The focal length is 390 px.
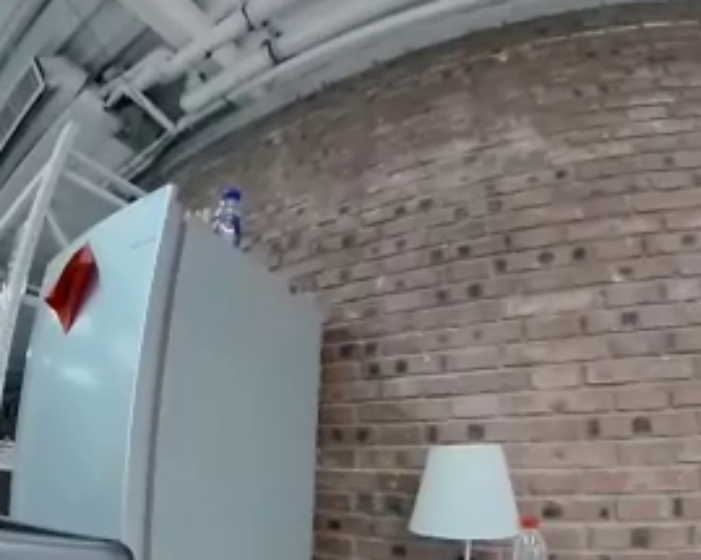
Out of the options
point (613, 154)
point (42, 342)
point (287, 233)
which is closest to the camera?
point (42, 342)

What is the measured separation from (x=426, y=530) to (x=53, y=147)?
241.3 cm

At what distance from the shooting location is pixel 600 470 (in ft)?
2.205

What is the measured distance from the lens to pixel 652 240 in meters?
0.824

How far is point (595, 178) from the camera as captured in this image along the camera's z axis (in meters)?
0.954

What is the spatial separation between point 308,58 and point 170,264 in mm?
1135

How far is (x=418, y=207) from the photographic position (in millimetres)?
1163

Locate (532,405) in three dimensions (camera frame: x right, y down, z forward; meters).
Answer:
(0.407, 0.259, 0.796)

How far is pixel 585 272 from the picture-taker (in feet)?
2.852

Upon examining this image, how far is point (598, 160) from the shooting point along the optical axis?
0.971 metres

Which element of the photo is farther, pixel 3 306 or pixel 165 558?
pixel 3 306

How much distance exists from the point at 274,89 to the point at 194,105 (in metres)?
0.340

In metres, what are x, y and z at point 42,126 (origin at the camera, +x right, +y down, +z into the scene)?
(-1.541, -0.881, 1.773)

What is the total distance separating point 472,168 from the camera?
113.4 cm

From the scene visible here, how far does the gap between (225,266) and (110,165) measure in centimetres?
174.1

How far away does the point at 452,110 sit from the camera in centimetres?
126.5

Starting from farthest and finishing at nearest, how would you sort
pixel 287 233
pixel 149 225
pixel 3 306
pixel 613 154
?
pixel 287 233
pixel 613 154
pixel 3 306
pixel 149 225

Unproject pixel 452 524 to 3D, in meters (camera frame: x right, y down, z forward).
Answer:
(0.176, 0.402, 0.563)

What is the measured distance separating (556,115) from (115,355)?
48.64 inches

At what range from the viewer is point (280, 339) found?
2.911 feet

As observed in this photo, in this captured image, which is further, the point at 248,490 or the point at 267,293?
the point at 267,293

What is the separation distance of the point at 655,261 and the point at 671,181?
0.238 metres
